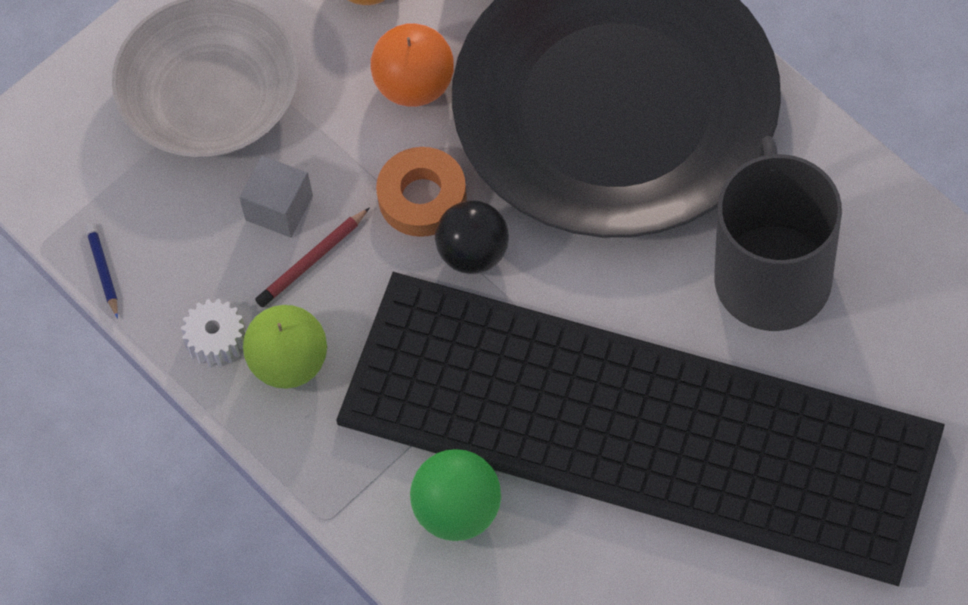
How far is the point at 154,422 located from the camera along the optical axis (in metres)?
3.121

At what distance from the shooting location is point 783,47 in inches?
129.49

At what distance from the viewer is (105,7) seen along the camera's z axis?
132.23 inches

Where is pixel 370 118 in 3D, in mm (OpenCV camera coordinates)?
(-90, -146, 2255)

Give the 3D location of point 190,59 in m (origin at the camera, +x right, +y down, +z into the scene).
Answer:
(-0.235, -0.195, 2.281)

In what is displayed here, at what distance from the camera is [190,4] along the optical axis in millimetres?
2271

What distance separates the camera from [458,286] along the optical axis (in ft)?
7.168

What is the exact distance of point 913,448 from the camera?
6.867ft

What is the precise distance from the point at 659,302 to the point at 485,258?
0.138 m

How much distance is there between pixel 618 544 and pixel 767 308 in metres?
0.210

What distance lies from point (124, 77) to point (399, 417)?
0.368 meters

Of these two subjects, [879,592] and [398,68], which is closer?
[879,592]

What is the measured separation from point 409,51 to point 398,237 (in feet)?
0.474

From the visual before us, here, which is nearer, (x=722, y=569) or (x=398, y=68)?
(x=722, y=569)

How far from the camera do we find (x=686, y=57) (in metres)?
2.261

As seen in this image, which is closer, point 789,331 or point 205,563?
point 789,331

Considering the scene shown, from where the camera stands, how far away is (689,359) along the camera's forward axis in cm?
213.3
